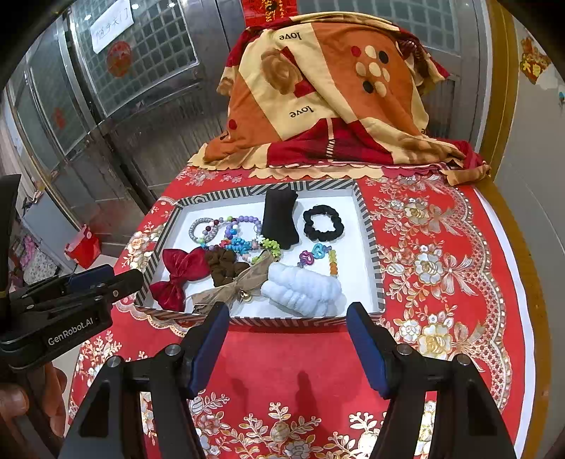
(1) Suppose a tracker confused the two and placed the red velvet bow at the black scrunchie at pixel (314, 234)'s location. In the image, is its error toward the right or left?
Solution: right
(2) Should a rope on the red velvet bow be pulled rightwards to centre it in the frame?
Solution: yes
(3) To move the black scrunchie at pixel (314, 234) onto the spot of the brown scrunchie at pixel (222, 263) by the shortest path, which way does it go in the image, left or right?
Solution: left
